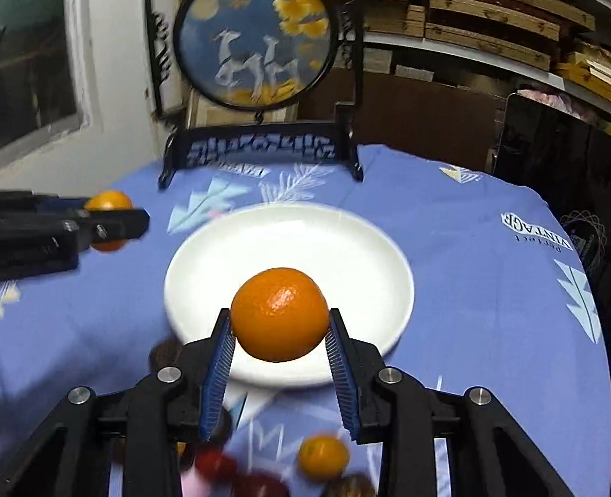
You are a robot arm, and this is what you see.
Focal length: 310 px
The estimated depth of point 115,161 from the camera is 49 inches.
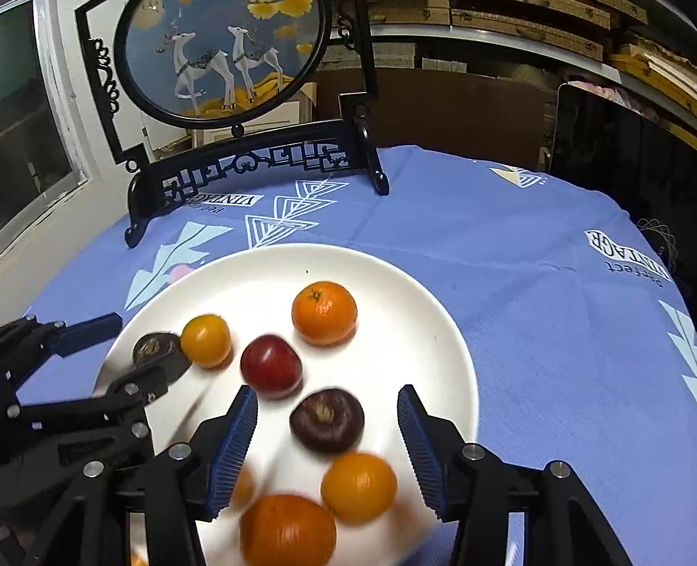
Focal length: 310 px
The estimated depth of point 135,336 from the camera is 8 inches.
